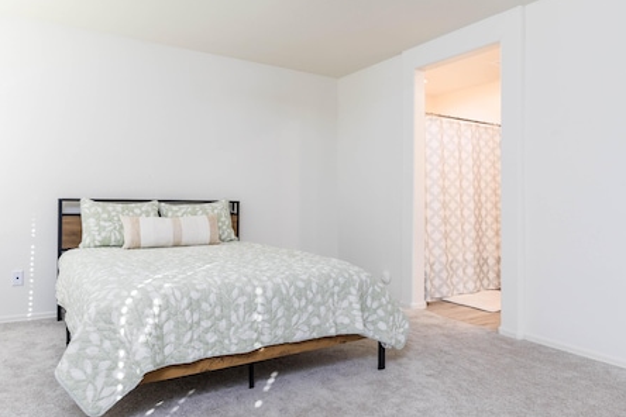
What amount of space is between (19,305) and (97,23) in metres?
2.28

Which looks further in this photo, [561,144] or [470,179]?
[470,179]

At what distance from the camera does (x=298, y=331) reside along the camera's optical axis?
2300 millimetres

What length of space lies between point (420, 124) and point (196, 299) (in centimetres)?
281

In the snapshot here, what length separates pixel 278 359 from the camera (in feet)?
8.88

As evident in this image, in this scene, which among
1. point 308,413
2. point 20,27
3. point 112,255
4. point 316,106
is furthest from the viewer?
point 316,106

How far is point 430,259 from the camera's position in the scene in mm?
4422

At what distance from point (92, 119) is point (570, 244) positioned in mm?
3708

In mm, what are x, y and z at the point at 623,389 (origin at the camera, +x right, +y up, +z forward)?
(1581, -923, 2333)

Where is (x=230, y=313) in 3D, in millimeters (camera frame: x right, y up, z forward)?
(-387, -491, 2100)

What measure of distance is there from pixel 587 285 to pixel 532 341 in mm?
552

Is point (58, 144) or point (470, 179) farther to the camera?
point (470, 179)

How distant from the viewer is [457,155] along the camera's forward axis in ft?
15.4

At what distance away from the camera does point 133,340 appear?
70.9 inches

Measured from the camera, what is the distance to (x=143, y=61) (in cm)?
394

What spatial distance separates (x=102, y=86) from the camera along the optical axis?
3.77 meters

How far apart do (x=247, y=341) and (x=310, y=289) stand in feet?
1.41

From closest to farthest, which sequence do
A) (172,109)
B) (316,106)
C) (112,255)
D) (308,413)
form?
(308,413) < (112,255) < (172,109) < (316,106)

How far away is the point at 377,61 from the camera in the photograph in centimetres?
443

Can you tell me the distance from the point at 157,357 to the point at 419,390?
1.28 m

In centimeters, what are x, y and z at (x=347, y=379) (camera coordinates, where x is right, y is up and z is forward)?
(18, -91, 240)

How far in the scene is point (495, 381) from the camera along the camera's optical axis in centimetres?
241

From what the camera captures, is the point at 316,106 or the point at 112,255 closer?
the point at 112,255
